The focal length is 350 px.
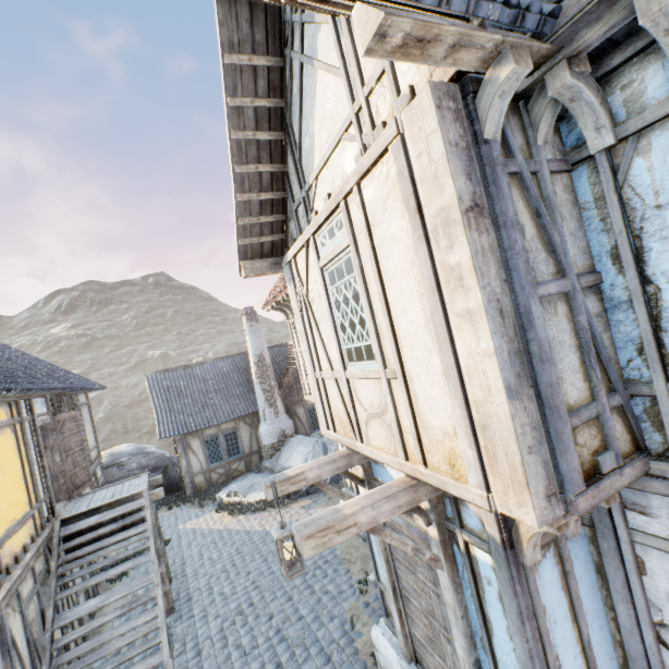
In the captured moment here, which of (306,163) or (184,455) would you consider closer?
(306,163)

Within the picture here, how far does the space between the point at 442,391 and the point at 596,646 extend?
2.68m

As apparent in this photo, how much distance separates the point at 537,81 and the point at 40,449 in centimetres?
1062

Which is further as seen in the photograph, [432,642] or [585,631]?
[432,642]

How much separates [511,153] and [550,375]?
1.56 metres

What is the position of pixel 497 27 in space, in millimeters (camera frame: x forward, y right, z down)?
(2369, 1112, -2092)

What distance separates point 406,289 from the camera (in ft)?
9.77

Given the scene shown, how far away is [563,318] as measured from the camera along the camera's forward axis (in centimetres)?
249

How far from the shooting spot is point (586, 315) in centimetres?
253

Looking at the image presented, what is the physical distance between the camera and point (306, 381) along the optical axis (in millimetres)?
9935

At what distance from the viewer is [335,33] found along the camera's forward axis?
3.47 meters

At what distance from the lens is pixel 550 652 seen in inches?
111

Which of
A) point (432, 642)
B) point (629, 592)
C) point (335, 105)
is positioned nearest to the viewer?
point (629, 592)

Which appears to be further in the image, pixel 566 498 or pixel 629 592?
pixel 629 592

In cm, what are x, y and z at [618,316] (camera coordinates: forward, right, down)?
(262, 214, -14)

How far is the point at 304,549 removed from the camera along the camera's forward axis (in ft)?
9.43

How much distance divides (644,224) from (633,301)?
20.6 inches

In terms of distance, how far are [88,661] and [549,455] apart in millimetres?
7912

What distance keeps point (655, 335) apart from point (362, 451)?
3.11m

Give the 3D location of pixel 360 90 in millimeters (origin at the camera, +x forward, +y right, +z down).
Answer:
(3293, 244, -2307)

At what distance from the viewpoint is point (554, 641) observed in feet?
9.43

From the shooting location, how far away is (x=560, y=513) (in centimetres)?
232

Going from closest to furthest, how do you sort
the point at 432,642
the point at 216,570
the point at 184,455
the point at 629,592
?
the point at 629,592 → the point at 432,642 → the point at 216,570 → the point at 184,455
